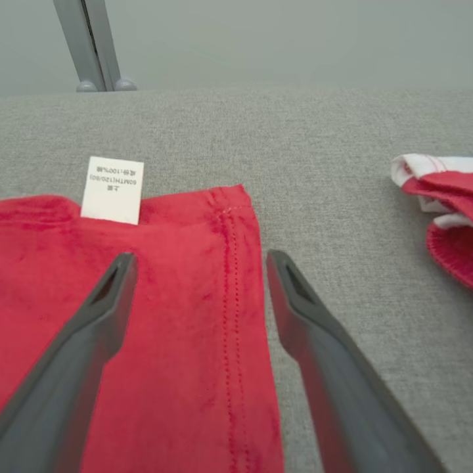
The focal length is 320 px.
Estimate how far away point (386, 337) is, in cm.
13.0
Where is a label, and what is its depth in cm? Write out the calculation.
Pixel: (114, 175)
Edge pixels: (109, 219), (117, 159)
Size in pixels = √((117 - 109)² + (219 - 159)²) = 61 px
Actual size ≈ 3.0 cm
Distance = focal length · actual size / size in pixels = 320 · 3.0 / 61 = 15.7 cm
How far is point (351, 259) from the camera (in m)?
0.153
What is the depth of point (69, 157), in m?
0.211
